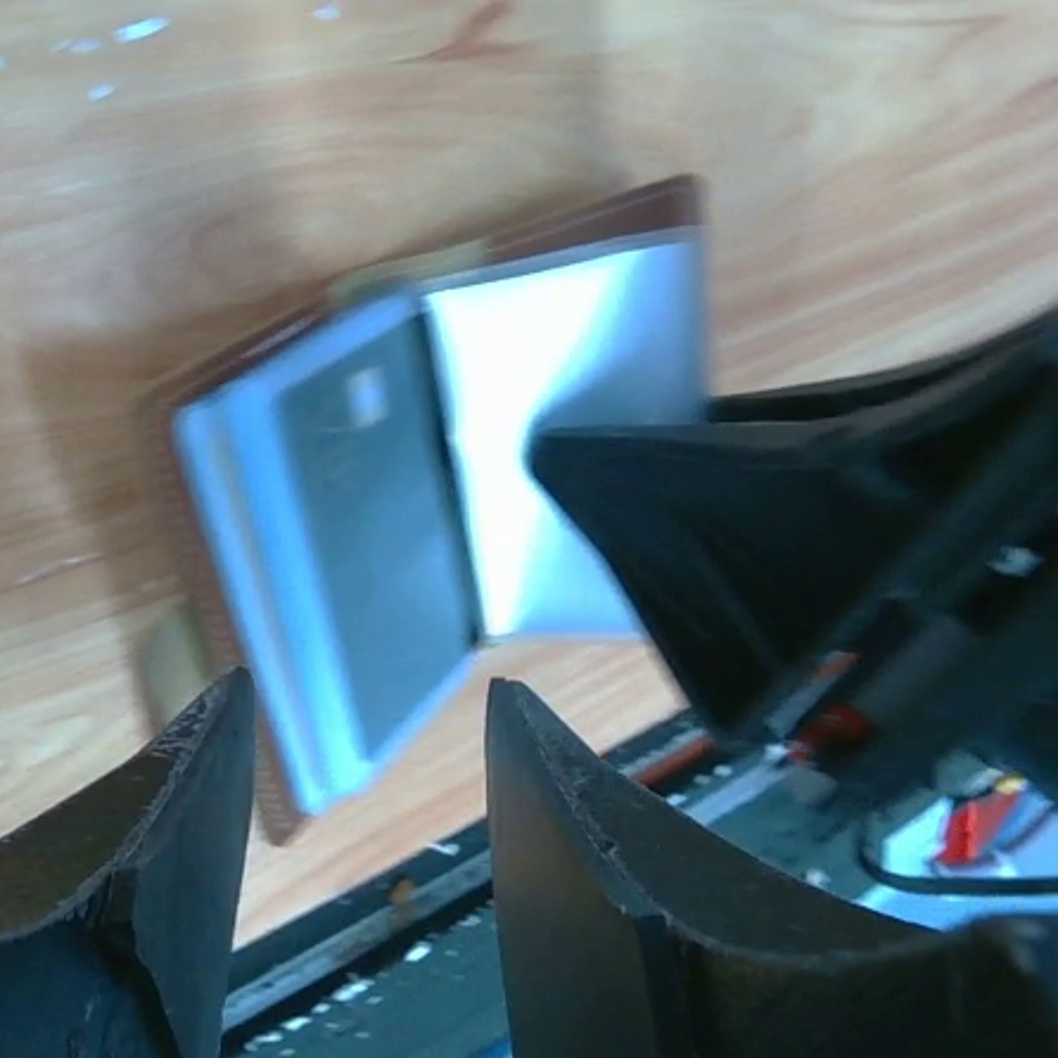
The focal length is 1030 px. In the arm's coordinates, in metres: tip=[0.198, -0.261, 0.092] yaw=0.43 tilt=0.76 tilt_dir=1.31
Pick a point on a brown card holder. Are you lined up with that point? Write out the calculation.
Brown card holder: pixel (181, 665)
Going straight down, the gripper lands at: (219, 588)
Gap right in the image ≈ 0.003 m
Gap up in the image ≈ -0.029 m
Image right, in the arm's axes = (cos(yaw), sin(yaw)) = (cos(0.43), sin(0.43)) = (0.909, 0.417)
Image up, in the arm's axes = (-sin(yaw), cos(yaw)) = (-0.417, 0.909)
Move = gap right × image right + gap up × image up = 0.003 × (0.909, 0.417) + (-0.029) × (-0.417, 0.909) = (0.015, -0.025) m
Target = tip + move = (0.198, -0.261) + (0.015, -0.025) = (0.213, -0.286) m
Length of the move = √(0.015² + (-0.025)²) = 0.029 m
Lined up (within 0.02 m)? 0.029 ≥ 0.02, so no
